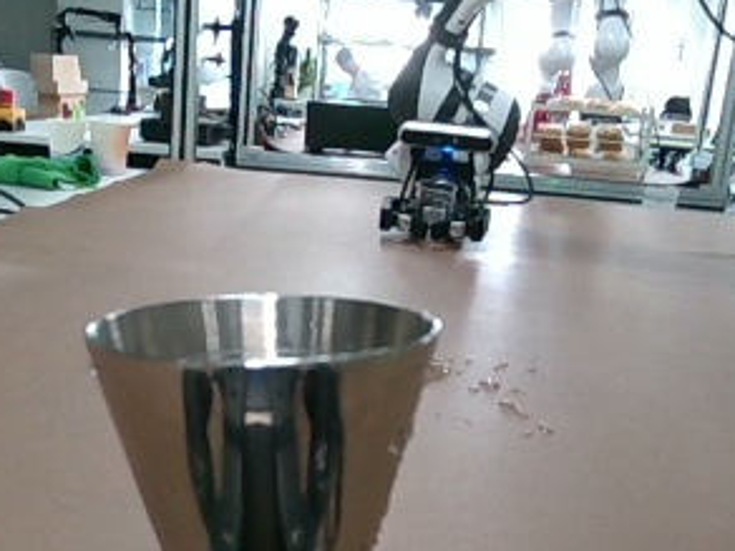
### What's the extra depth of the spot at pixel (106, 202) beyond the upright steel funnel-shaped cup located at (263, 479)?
approximately 112.8 cm

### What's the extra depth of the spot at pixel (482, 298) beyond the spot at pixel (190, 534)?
approximately 74.3 cm

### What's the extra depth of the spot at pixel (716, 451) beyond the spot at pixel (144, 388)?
approximately 39.9 cm

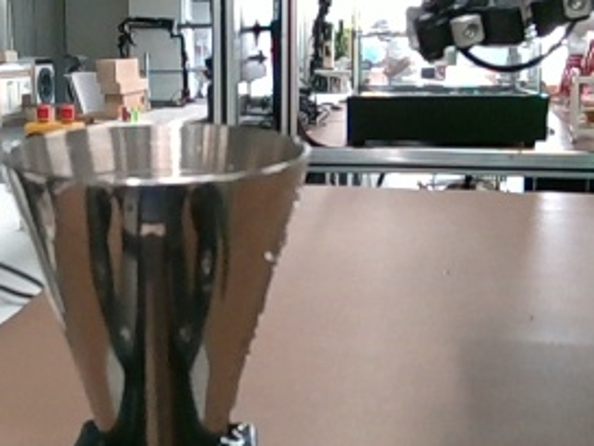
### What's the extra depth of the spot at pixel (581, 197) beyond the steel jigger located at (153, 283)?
approximately 129.8 cm

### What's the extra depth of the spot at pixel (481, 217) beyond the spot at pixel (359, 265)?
approximately 27.7 cm

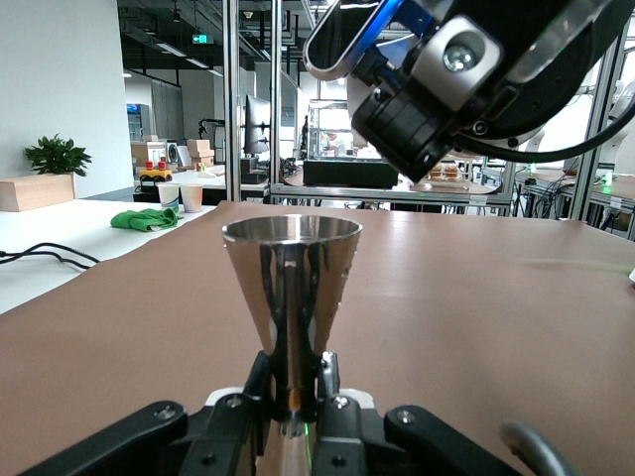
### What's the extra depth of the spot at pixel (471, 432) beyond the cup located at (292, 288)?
approximately 20.4 cm

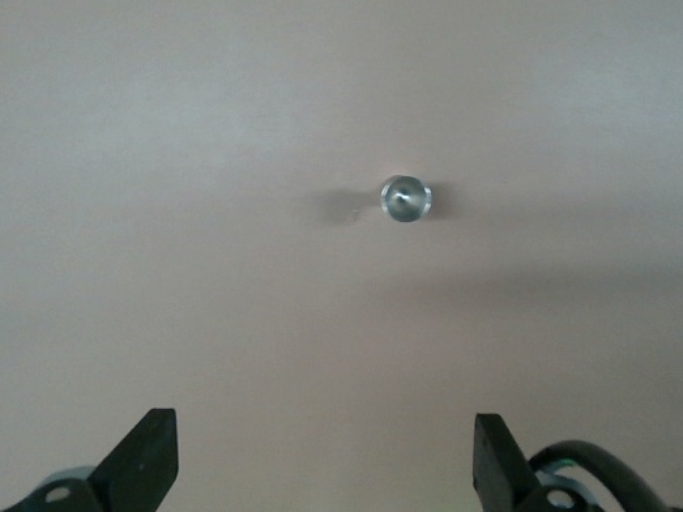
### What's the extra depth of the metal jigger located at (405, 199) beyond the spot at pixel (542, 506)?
approximately 52.0 cm

